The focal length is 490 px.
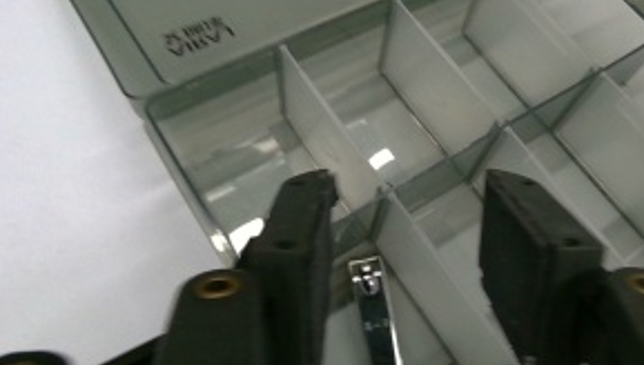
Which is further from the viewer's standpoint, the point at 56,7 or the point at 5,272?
the point at 56,7

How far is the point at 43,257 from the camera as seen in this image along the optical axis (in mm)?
174

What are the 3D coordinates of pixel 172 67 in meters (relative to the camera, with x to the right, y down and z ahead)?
(-0.054, -0.042, 0.188)

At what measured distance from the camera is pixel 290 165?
0.191 metres

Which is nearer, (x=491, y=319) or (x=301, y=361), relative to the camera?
(x=301, y=361)

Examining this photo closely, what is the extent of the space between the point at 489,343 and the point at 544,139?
0.107m

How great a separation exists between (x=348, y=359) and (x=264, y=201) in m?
0.065

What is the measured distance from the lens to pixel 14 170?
18.8 centimetres

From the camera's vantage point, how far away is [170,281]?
0.171m

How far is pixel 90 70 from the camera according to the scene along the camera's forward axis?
0.686ft

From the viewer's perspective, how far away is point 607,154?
0.593 ft

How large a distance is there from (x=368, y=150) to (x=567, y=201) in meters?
0.084

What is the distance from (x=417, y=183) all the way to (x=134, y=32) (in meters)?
0.124

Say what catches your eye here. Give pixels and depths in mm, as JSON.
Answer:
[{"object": "small chrome metal nail clipper", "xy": [379, 337], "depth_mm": 159}]

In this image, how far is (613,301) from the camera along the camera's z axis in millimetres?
66

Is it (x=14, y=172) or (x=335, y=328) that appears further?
(x=14, y=172)

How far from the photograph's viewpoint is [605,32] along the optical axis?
0.682 ft

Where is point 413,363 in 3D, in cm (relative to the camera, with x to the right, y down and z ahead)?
(3.1, 6.2, 15.9)
